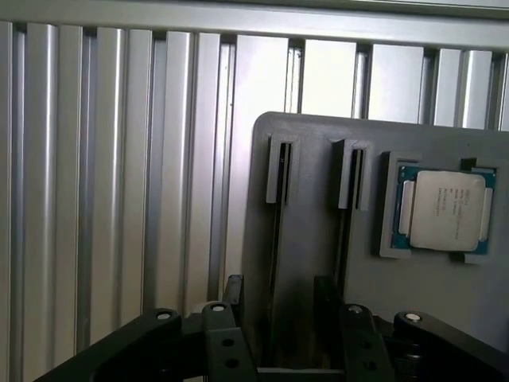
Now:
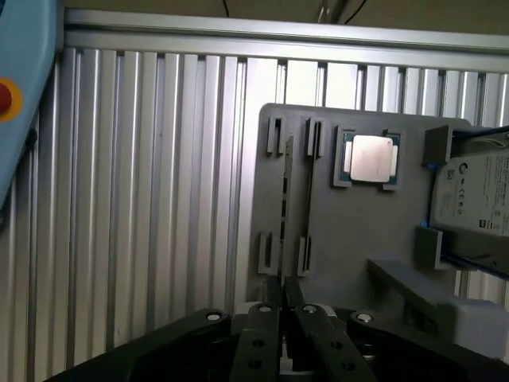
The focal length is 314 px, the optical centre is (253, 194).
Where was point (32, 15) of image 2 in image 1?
out of view
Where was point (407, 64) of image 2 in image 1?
[507, 47]
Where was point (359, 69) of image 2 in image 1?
[425, 55]
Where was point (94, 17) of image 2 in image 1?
out of view
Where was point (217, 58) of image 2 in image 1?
[186, 35]
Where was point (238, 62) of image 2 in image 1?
[223, 43]
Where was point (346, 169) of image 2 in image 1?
[402, 230]
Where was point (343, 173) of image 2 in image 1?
[396, 235]
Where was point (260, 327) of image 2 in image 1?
on the gripper
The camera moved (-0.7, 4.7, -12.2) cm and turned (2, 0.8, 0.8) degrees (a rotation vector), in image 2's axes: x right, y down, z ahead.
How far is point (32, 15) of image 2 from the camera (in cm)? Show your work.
Match in image 1: out of view, so can't triangulate
Estimated depth ≈ 26.1 cm
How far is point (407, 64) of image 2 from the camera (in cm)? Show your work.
Match in image 1: (507, 47)
Lens distortion: small
Corrected for the turn = (507, 47) rotated by (-2, -0.8, -0.8) degrees = (494, 58)
Disparity in x = 494 - 407 = 87 px
Pixels from centre = 494 - 253 = 241 px
Depth = (focal length × move right - pixels from centre × move ahead) / disparity = (314 × (-0.7) - 241 × (-12.2)) / 87 = (-219.8 - (-2940.2)) / 87 = 2720.4 / 87 = 31.3 cm
